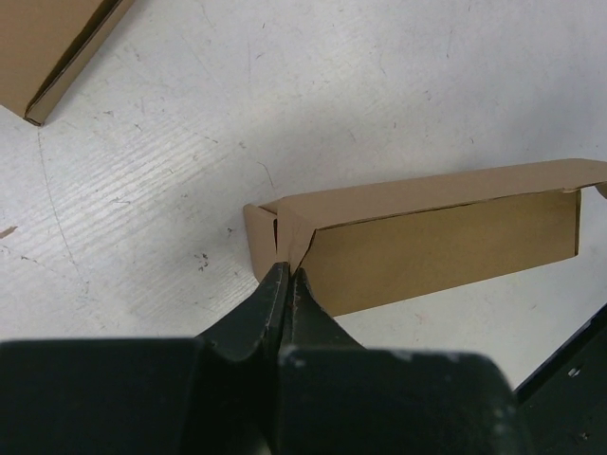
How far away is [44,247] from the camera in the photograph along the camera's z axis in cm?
21.8

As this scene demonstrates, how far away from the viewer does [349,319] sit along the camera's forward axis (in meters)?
0.28

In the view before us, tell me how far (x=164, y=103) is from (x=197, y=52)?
0.04m

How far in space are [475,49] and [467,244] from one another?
18.8 centimetres

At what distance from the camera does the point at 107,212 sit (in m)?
0.23

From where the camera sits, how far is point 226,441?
0.05 metres

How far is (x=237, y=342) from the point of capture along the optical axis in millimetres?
75

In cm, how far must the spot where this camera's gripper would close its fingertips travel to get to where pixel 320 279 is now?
2.9

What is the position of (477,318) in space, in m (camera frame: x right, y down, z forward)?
(0.153, 0.076, 0.322)

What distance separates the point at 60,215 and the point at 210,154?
9.6 centimetres

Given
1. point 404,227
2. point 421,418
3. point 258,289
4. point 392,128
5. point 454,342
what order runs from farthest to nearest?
point 454,342
point 392,128
point 404,227
point 258,289
point 421,418

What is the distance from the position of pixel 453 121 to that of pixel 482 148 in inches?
1.38

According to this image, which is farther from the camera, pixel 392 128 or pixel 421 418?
pixel 392 128

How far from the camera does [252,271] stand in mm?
257

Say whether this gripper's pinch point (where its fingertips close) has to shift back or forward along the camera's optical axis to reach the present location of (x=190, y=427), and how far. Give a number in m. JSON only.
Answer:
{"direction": "back", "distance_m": 0.114}

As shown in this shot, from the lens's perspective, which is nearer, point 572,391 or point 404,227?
point 404,227

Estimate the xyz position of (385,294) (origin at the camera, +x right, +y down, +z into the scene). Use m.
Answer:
(0.042, 0.032, 0.188)

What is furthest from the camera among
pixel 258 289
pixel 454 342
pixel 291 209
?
pixel 454 342

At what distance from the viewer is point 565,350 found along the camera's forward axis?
36.0cm

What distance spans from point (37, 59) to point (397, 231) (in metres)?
0.20

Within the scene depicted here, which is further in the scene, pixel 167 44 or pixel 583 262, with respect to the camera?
pixel 583 262

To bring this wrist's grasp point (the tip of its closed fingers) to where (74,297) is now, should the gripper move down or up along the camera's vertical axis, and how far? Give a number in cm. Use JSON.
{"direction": "down", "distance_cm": 2.3}

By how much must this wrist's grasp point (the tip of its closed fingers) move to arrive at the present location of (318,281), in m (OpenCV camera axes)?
(0.013, 0.006, 0.025)

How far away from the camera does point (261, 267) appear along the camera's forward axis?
224 mm

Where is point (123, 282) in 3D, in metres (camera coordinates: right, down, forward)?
(-0.112, 0.032, 0.233)

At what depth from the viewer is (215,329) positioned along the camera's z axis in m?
0.08

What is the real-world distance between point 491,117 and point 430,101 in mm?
61
